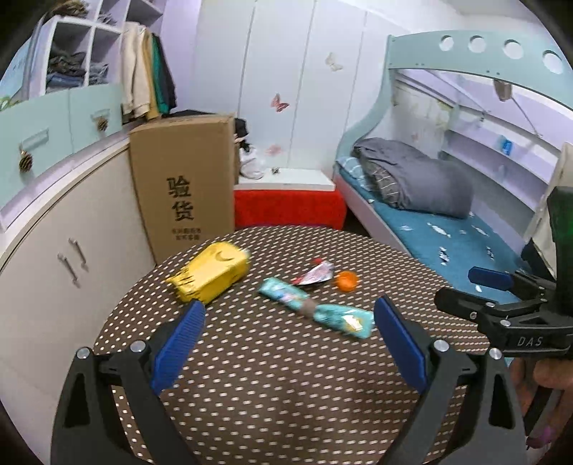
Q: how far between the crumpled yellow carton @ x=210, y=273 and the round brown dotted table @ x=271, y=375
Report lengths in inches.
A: ~5 in
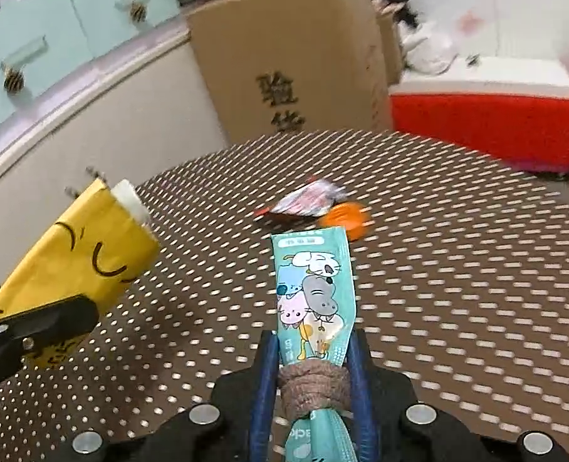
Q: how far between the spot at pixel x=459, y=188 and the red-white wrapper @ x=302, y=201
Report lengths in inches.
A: ~5 in
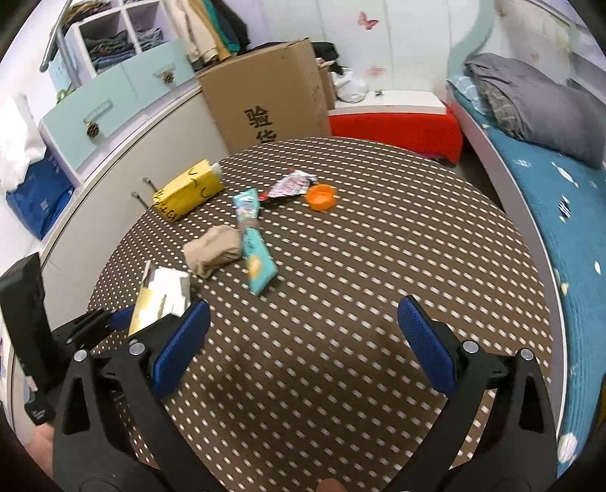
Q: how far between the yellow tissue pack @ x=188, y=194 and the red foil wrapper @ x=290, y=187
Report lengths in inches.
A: ~5 in
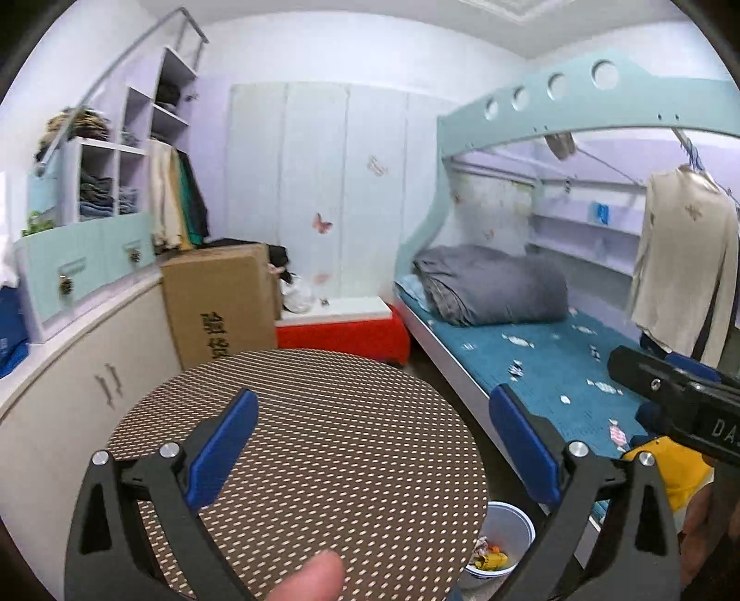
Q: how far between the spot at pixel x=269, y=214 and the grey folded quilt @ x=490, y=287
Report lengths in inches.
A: ~53 in
